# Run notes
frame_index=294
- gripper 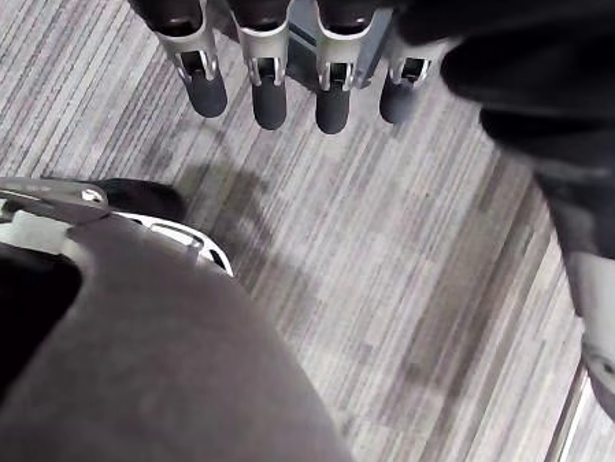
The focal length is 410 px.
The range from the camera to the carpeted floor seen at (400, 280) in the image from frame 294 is 740 millimeters.
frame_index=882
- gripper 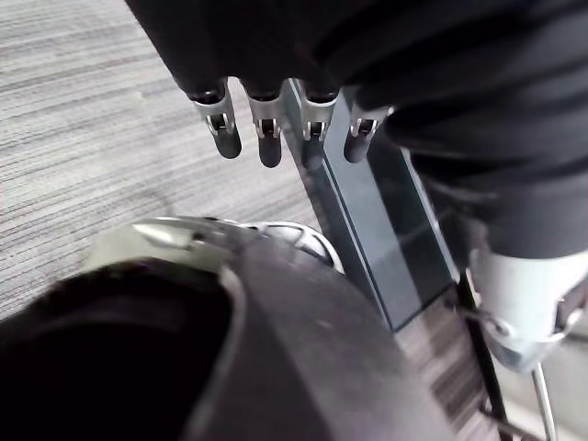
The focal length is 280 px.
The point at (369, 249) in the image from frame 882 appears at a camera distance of 609 millimeters.
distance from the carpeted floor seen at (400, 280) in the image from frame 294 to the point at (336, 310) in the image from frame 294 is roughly 131 millimeters
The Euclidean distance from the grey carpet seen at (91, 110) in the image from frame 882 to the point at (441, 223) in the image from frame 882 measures 789 millimeters.
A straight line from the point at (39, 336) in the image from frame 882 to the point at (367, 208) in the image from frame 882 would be 573 millimeters long.
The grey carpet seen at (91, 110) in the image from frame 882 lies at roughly 521 millimeters from the camera.
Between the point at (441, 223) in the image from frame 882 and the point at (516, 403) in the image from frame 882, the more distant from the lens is the point at (516, 403) in the image from frame 882.
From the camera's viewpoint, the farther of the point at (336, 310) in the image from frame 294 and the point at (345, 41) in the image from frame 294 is the point at (336, 310) in the image from frame 294.
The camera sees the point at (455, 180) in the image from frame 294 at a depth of 762 millimeters.
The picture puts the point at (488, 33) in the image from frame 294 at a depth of 64 millimeters.
